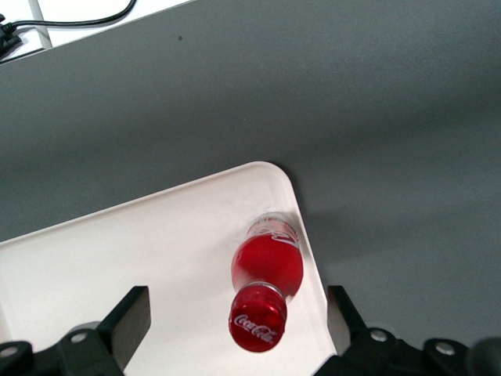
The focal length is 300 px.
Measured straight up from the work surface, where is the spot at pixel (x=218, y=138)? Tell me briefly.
It's 0.0 centimeters up.

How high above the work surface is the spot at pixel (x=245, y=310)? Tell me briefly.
Its height is 16.6 centimeters.

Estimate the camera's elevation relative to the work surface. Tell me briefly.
It's 31.5 centimeters up.

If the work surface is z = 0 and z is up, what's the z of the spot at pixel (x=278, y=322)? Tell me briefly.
It's 16.6 centimeters up.

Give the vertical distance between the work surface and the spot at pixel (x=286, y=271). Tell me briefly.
It's 10.7 centimeters up.

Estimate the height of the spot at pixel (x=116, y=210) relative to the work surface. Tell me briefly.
Its height is 0.0 centimeters.

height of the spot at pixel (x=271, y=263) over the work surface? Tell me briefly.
It's 10.9 centimeters up.

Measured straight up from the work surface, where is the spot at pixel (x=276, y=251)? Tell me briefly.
Its height is 10.1 centimeters.

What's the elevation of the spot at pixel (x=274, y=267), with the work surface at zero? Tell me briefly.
Its height is 11.1 centimeters.

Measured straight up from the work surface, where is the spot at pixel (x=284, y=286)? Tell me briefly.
Its height is 11.6 centimeters.

